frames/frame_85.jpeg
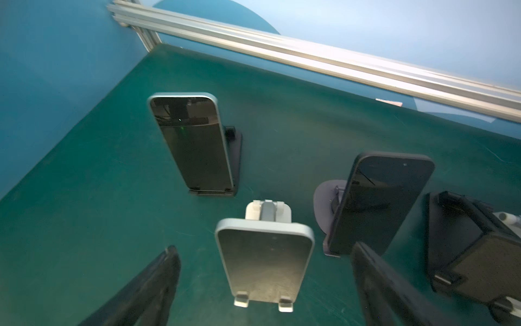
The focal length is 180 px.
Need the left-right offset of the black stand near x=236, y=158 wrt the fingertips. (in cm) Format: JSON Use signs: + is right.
{"right_cm": -4.1}
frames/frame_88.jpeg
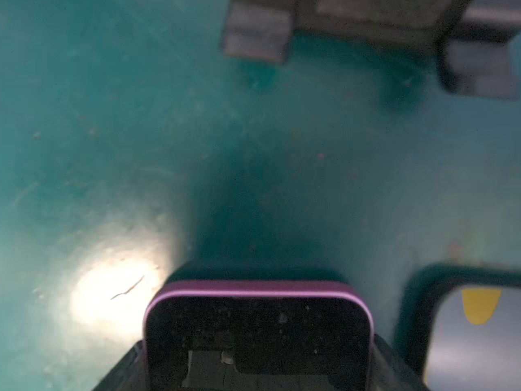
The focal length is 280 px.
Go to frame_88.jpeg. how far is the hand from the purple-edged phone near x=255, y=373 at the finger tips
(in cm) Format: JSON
{"estimate_cm": 1.1}
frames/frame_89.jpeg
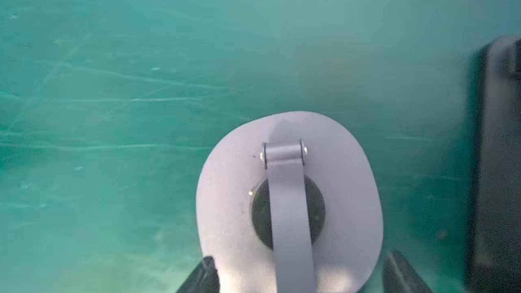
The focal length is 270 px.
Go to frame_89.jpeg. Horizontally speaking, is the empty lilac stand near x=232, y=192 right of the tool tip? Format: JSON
{"estimate": false}
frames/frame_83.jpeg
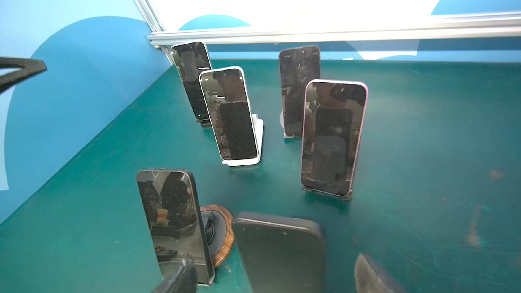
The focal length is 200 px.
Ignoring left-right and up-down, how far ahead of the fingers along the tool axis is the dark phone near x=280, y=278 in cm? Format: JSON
{"estimate_cm": 5.2}
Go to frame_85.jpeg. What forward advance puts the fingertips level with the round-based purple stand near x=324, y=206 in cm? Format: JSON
{"estimate_cm": 15.0}
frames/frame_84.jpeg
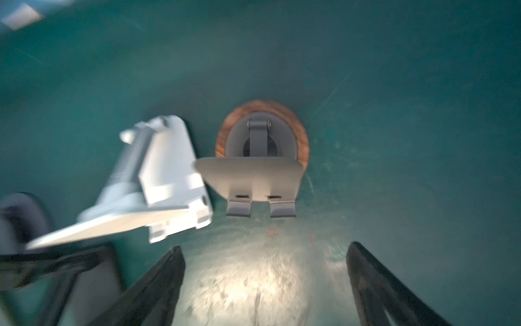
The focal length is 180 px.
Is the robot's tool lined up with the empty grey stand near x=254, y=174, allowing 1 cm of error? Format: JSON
{"estimate": false}
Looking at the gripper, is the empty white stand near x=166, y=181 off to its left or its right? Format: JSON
{"estimate": "left"}
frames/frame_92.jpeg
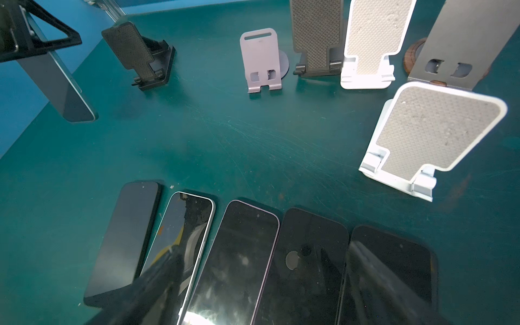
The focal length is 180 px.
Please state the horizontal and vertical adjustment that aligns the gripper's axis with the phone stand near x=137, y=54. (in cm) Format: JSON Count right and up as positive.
{"right_cm": -23.3, "up_cm": 8.2}
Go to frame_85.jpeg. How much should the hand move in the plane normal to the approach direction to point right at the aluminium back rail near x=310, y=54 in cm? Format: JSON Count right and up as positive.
{"right_cm": 8.5, "up_cm": 8.3}
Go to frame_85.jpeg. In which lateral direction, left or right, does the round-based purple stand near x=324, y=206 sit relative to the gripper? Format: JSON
{"estimate": "right"}
